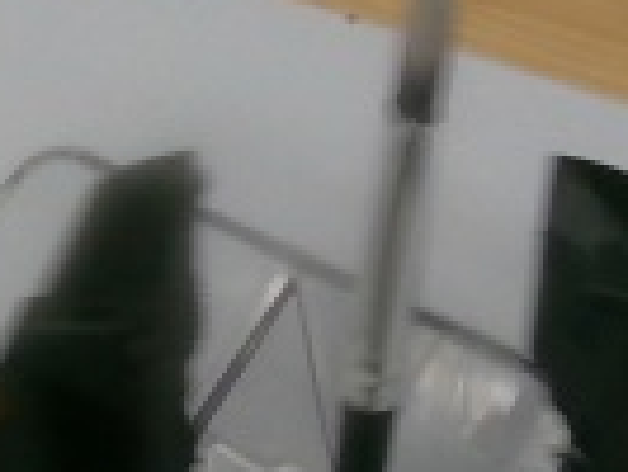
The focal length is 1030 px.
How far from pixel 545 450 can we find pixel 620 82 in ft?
0.416

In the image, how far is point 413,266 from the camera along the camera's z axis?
0.247 metres

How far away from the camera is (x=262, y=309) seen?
248mm

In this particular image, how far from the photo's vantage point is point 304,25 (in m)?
0.297

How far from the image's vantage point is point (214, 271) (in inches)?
10.07

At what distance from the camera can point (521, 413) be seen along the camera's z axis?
0.228 metres

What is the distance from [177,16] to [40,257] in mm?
88

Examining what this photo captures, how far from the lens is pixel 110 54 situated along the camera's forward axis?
0.298 meters

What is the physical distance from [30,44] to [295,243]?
0.110 m

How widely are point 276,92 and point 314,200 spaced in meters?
0.039

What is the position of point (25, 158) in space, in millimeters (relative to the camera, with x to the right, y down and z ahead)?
(-80, -22, 280)

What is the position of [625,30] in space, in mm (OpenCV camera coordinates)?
(94, -62, 312)

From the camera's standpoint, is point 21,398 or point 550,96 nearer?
point 21,398

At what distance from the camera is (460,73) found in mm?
282

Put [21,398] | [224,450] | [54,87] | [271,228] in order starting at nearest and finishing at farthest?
1. [21,398]
2. [224,450]
3. [271,228]
4. [54,87]

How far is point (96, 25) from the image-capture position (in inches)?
12.02

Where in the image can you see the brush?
[370, 384]

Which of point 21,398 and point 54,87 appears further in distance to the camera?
point 54,87
